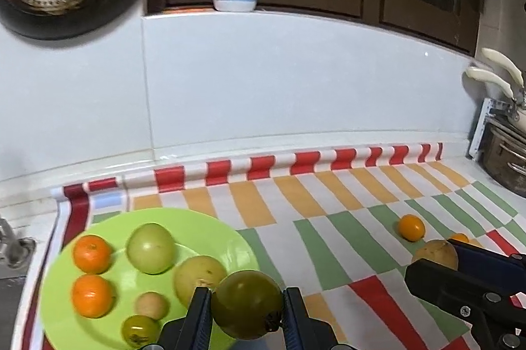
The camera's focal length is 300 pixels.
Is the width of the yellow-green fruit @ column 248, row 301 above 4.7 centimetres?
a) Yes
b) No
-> b
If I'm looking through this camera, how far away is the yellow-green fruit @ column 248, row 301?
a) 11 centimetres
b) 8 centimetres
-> a
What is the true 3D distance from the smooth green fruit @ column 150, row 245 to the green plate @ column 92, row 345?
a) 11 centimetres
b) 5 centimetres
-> a
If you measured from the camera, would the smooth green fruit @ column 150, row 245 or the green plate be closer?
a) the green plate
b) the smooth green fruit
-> a
